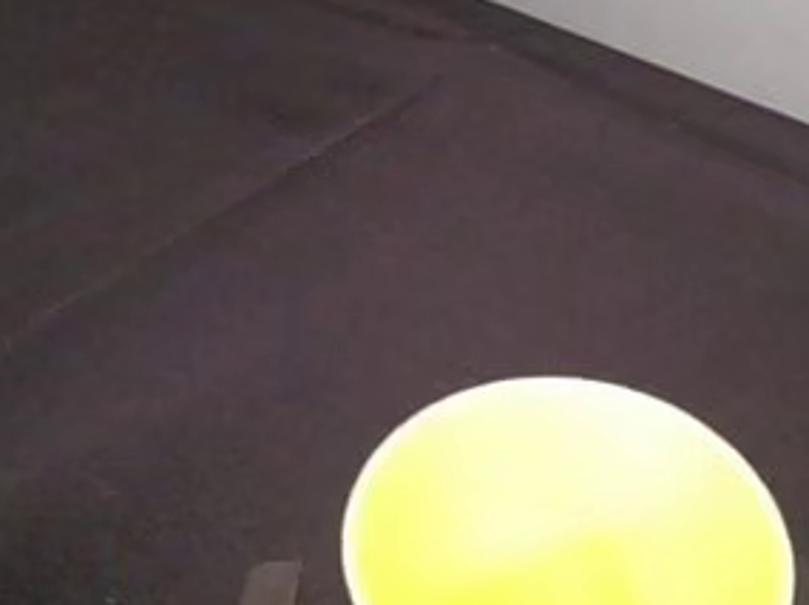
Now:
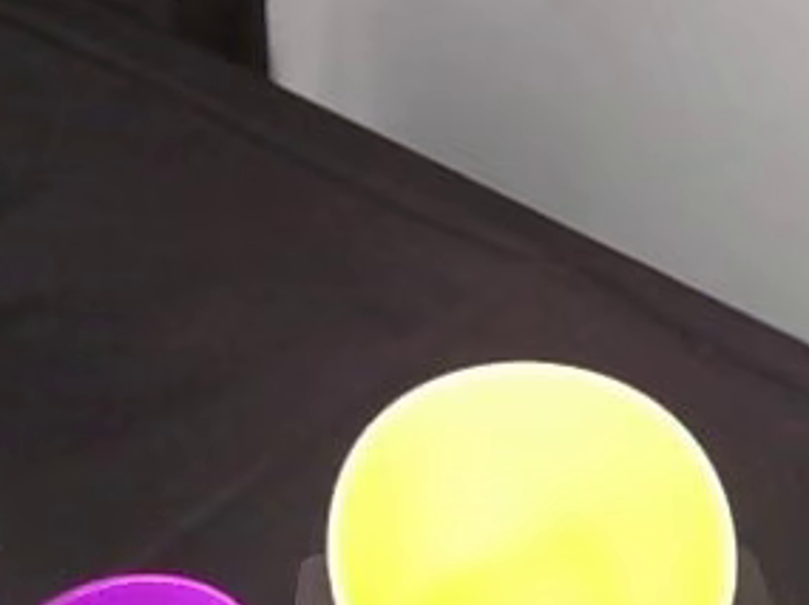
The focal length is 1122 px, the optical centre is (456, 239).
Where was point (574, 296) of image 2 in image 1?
[510, 79]
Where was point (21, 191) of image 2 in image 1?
out of view
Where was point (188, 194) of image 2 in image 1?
out of view
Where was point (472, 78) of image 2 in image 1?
out of view
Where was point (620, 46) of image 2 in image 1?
out of view
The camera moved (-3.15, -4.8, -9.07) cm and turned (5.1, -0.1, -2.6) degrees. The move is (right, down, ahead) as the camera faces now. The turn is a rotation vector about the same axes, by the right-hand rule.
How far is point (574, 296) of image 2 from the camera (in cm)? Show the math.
In image 1: (510, 79)
Lens distortion: small
Corrected for the turn = (510, 79) rotated by (-5.1, 0.1, 2.6) degrees = (516, 182)
Disparity in y = 182 - 296 = -114 px
Pixels from centre = 182 - 239 = -57 px
Depth = (focal length · move down - pixels from centre · move ahead) / disparity = (1122 · (-4.8) - (-57) · (-9.07)) / (-114) = (-5385.6 - 516.99) / (-114) = -5902.59 / (-114) = 51.8 cm
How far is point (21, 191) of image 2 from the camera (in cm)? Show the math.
In image 1: out of view, so can't triangulate
Estimated depth ≈ 56.3 cm
